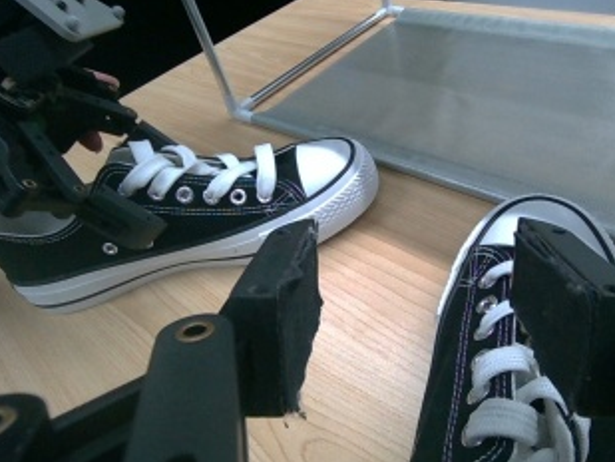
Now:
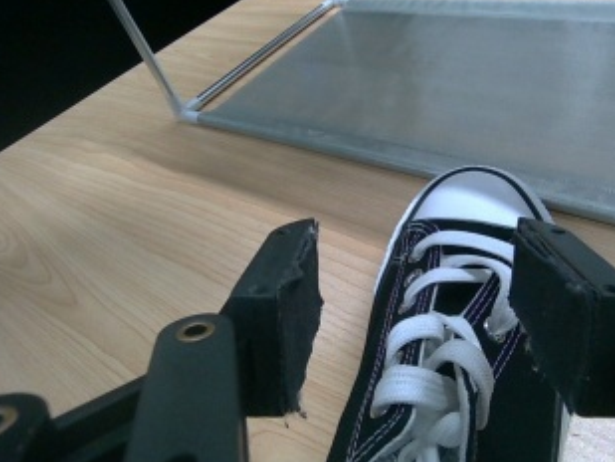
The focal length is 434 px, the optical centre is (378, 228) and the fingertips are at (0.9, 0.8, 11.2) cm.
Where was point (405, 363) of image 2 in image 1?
[497, 395]
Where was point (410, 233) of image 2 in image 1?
[479, 258]
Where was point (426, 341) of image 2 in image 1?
[516, 374]
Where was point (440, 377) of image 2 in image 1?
[535, 412]
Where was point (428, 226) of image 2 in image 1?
[499, 252]
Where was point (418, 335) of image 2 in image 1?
[508, 367]
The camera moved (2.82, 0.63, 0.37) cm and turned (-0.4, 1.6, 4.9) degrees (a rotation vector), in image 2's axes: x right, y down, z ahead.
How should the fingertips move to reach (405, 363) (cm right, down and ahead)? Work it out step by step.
Match in image 1: (497, 395)
Lens distortion: small
Corrected for the turn = (497, 395) rotated by (0.4, -1.6, -4.9) degrees = (497, 380)
Disparity in x = 497 - 405 = 92 px
Pixels from centre = 497 - 378 = 119 px
Depth = (focal length * move right - pixels from centre * move ahead) / disparity = (434 * 2.82 - 119 * 0.37) / 92 = (1223.88 - 44.03) / 92 = 1179.85 / 92 = 12.8 cm
Right of the camera = (x - centre x) * depth / focal length = (405 - 378) * 12.8 / 434 = 0.8 cm
Down from the camera = (y - centre y) * depth / focal length = (363 - 228) * 12.8 / 434 = 4.0 cm
From the fingertips = (right, down, depth) - fingertips = (0.8, 4.0, 12.8) - (0.9, 0.8, 11.2) = (-0.1, 3.2, 1.6) cm
Between the fingers? no
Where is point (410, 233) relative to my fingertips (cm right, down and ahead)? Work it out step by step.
Match in image 1: (479, 258)
Lens distortion: small
Corrected for the turn = (479, 258) rotated by (0.4, -1.6, -4.9) degrees = (468, 247)
Disparity in x = 468 - 410 = 58 px
Pixels from centre = 468 - 378 = 90 px
Depth = (focal length * move right - pixels from centre * move ahead) / disparity = (434 * 2.82 - 90 * 0.37) / 58 = (1223.88 - 33.3) / 58 = 1190.58 / 58 = 20.5 cm
Right of the camera = (x - centre x) * depth / focal length = (410 - 378) * 20.5 / 434 = 1.5 cm
Down from the camera = (y - centre y) * depth / focal length = (233 - 228) * 20.5 / 434 = 0.2 cm
From the fingertips = (right, down, depth) - fingertips = (1.5, 0.2, 20.5) - (0.9, 0.8, 11.2) = (0.6, -0.6, 9.3) cm
Between the fingers? no
